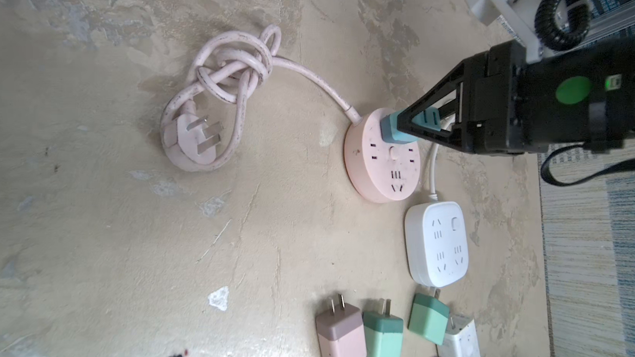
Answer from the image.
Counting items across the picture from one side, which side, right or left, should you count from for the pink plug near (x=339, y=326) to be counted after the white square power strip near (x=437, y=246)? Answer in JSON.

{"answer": "right"}

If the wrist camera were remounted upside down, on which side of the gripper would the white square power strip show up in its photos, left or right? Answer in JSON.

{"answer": "left"}

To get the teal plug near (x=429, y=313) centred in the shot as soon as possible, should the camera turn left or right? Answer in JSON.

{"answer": "right"}

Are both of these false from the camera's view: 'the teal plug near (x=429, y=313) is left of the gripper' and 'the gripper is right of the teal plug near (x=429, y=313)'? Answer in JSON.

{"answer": "yes"}

